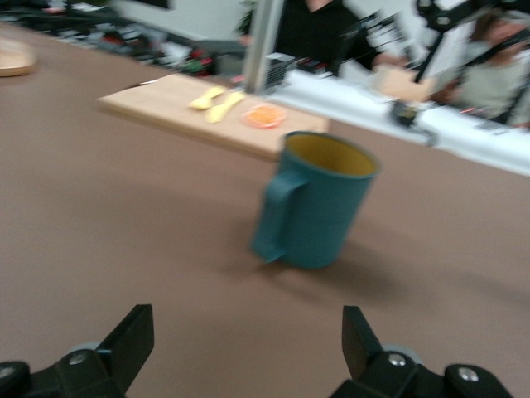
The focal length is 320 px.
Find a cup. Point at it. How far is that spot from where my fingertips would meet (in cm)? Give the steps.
Where the fingertips would meet: pixel (247, 324), depth ≈ 16.4 cm
Cup: pixel (315, 192), depth ≈ 24.1 cm
Ahead = object depth − fingertip depth = 24.1 − 16.4 = 7.7 cm
Right of the fingertips ≈ 4.7 cm
Down from the fingertips ≈ -7.0 cm
Distance = √(ahead² + right² + down²) = √(7.7² + 4.7² + (-7.0)²) = 11.4 cm
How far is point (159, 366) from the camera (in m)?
0.182
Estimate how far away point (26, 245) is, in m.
0.231
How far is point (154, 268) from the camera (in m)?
0.241
